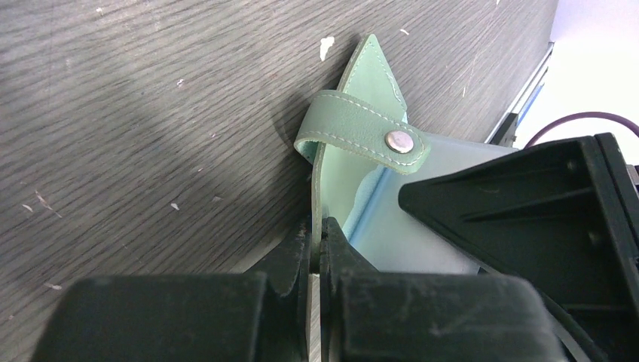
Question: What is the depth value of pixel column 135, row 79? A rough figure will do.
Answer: 3 inches

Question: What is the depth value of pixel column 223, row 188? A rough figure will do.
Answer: 4 inches

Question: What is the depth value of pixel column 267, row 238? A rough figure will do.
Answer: 5 inches

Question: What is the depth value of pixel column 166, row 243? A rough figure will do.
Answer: 4 inches

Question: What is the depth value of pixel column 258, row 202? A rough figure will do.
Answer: 5 inches

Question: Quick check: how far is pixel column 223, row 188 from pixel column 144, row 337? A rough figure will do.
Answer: 3 inches

